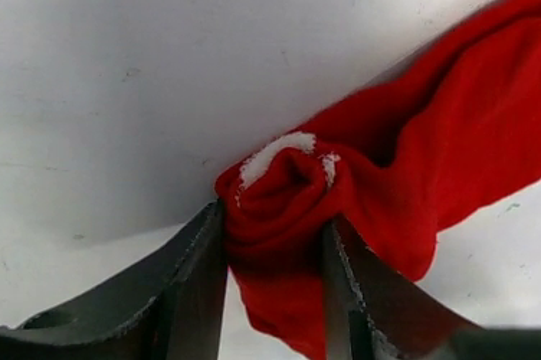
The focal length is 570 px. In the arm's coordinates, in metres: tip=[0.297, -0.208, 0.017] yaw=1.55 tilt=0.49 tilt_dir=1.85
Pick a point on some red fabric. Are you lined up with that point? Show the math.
Red fabric: pixel (518, 92)
Where the gripper would land: (274, 217)
Gap right in the image: about 0.073 m
Gap up in the image: about 0.020 m
Image right, in the arm's axes = (cos(yaw), sin(yaw)) = (cos(1.55), sin(1.55)) = (0.021, 1.000)
Image up, in the arm's axes = (-sin(yaw), cos(yaw)) = (-1.000, 0.021)
Move = gap right * image right + gap up * image up = 0.073 * (0.021, 1.000) + 0.020 * (-1.000, 0.021) = (-0.018, 0.073) m
New position = tip + move = (0.297, -0.208) + (-0.018, 0.073) = (0.279, -0.135) m
Length of the move = sqrt((-0.018)^2 + 0.073^2) = 0.075 m
Lined up (within 0.02 m)? 0.075 >= 0.02, so no
